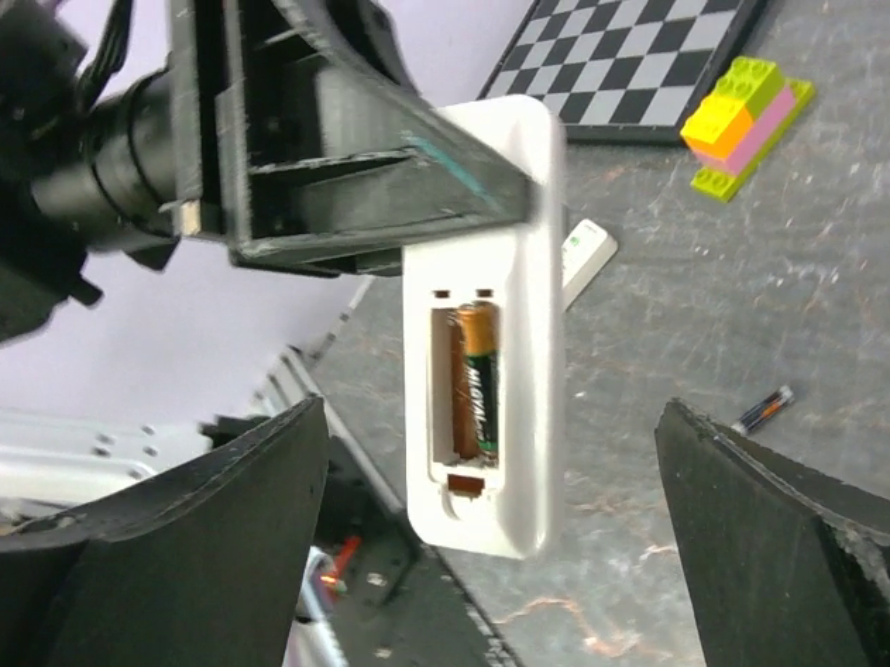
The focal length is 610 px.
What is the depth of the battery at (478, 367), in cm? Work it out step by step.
Physical size ≈ 4.3 cm
Edges: (476, 302), (481, 451)
Apparent size = √((481 − 476)² + (451 − 302)²) = 149 px
Distance from the camera = focal length × physical size ÷ apparent size = 610 × 4.3 ÷ 149 = 17.6 cm
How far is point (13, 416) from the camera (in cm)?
40.0
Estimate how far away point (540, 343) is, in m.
0.169
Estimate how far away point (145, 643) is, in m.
0.070
